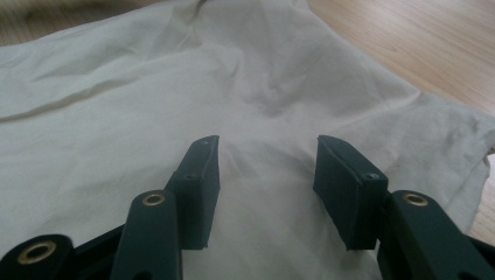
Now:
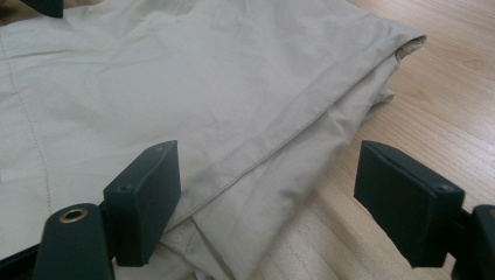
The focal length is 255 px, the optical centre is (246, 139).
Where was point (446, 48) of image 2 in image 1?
out of view
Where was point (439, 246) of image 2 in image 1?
on the gripper
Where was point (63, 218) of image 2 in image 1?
on the gripper
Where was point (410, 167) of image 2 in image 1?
on the gripper
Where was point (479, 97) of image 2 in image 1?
out of view
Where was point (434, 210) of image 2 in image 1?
on the gripper
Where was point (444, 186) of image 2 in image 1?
on the gripper
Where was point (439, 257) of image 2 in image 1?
on the gripper
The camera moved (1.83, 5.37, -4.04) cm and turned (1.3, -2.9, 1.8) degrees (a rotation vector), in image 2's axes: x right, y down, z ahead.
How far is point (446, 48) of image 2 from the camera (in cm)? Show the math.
Same point in image 1: out of view, so can't triangulate
Depth by eye ≈ 19.3 cm
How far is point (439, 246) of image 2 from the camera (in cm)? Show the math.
Same point in image 1: it moves with the camera, so can't triangulate
Depth by eye ≈ 6.4 cm
